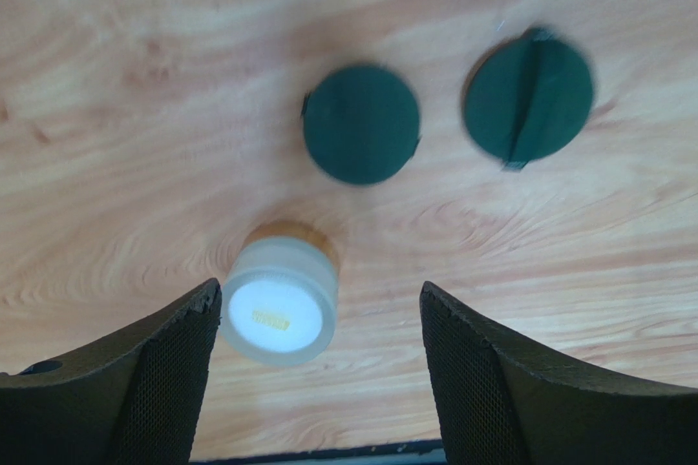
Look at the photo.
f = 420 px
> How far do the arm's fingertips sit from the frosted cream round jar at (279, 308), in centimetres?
4.5 centimetres.
